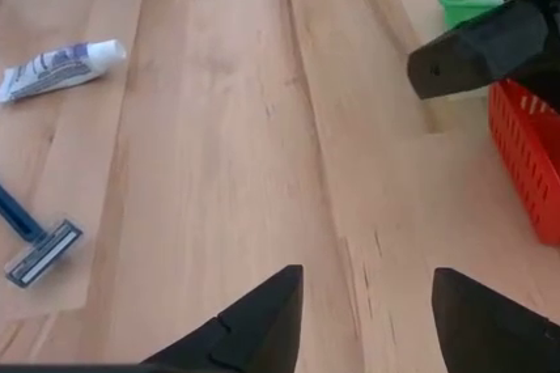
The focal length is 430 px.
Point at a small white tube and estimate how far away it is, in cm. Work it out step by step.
Position in the image: (71, 64)
Endpoints: (0, 85), (124, 51)
Span in pixels = √((124 - 0)² + (85 - 51)²) = 129 px
Real span ≈ 9.7 cm
Distance = focal length × real span / span in pixels = 430 × 9.7 / 129 = 32.3 cm
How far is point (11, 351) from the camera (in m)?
0.21
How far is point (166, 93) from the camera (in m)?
0.31
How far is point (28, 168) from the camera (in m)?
0.28
